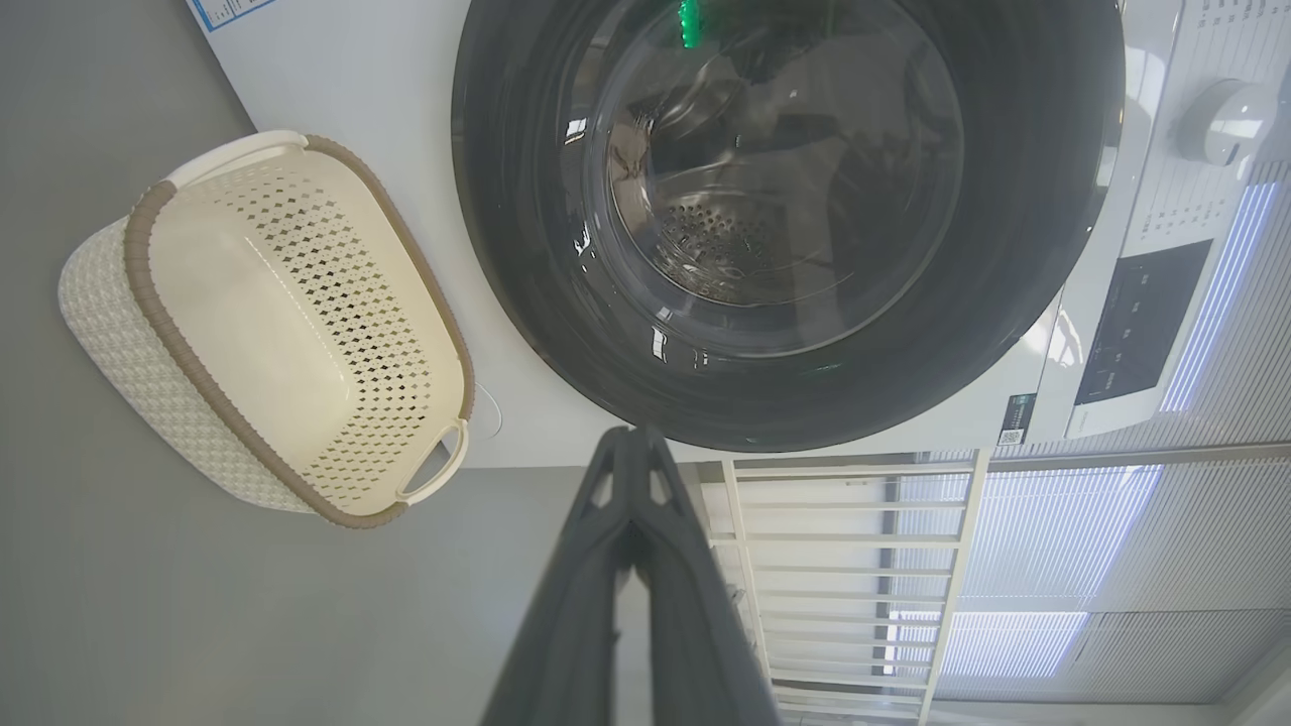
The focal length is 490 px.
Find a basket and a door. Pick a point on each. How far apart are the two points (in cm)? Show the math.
Basket: pixel (110, 322), depth: about 27.3 cm
Door: pixel (525, 253), depth: about 40.1 cm
Gap in the image plane: about 22.7 cm
Depth gap = 40.1 - 27.3 = 12.8 cm
Total distance = sqrt(gap in the image plane^2 + depth gap^2) = sqrt(22.7^2 + 12.8^2) = 26.1 cm
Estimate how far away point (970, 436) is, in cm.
47.7
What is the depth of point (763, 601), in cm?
189.5
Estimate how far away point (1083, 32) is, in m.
0.262
